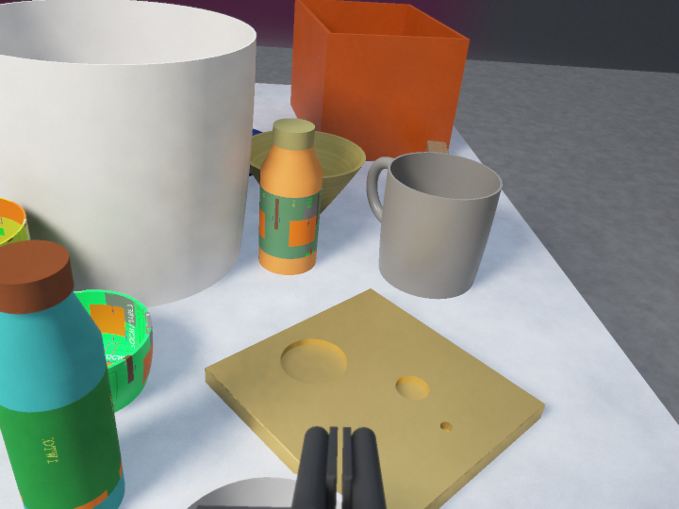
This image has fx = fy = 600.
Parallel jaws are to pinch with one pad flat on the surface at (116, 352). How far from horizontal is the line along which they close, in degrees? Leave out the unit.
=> 90
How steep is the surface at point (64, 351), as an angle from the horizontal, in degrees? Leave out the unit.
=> 71
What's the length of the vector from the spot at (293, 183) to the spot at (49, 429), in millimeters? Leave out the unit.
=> 239
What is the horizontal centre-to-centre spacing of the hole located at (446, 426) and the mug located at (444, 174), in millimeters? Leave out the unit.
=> 178
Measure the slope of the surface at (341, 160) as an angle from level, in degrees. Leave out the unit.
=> 59
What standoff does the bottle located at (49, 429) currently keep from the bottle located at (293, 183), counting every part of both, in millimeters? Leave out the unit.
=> 197
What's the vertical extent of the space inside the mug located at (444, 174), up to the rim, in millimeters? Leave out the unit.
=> 83
